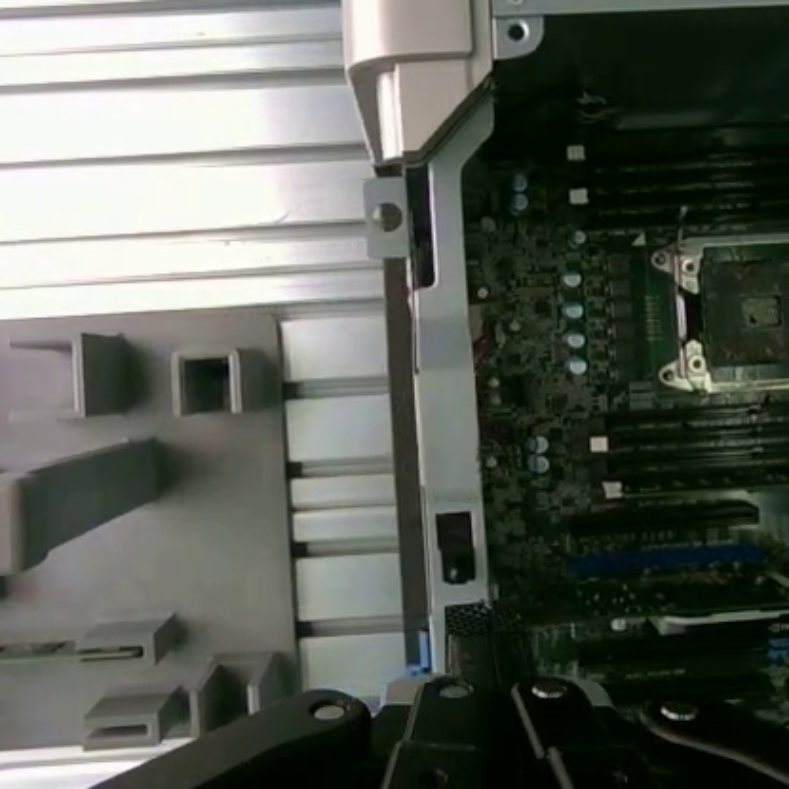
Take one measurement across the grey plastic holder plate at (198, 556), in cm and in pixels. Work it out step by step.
Physical size: about 20.8 cm
Edge pixels: (53, 321), (76, 744)
Size in pixels = sqrt((76 - 53)^2 + (744 - 321)^2) = 424 px
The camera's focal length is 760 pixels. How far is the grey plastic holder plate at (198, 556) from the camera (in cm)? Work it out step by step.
Depth = focal length * physical size / size in pixels = 760 * 20.8 / 424 = 37.3 cm
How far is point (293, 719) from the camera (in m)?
0.100
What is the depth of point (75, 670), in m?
0.366
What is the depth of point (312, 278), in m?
0.381
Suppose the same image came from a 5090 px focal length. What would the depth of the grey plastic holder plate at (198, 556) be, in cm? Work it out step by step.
Depth = focal length * physical size / size in pixels = 5090 * 20.8 / 424 = 249.7 cm
